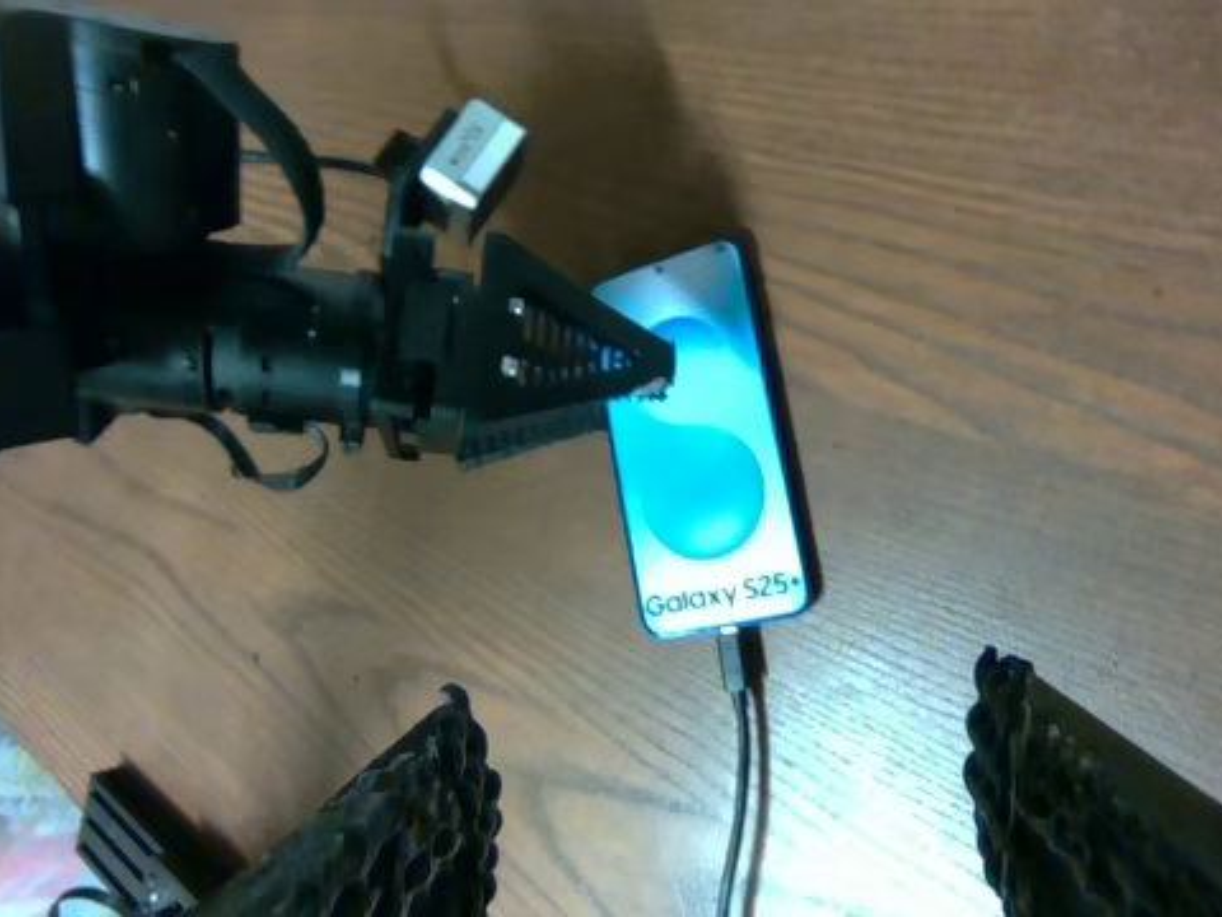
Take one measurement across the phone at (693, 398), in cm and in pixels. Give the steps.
True size ≈ 15.4 cm
Edges: (668, 259), (735, 624)
Size in pixels = sqrt((735 - 668)^2 + (624 - 259)^2) = 371 px
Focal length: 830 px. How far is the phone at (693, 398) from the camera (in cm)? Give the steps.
Depth = focal length * true size / size in pixels = 830 * 15.4 / 371 = 34.5 cm
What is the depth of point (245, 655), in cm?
51.7
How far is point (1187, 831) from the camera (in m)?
0.060
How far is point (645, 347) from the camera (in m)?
0.298
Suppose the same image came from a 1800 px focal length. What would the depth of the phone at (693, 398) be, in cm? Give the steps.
Depth = focal length * true size / size in pixels = 1800 * 15.4 / 371 = 74.7 cm
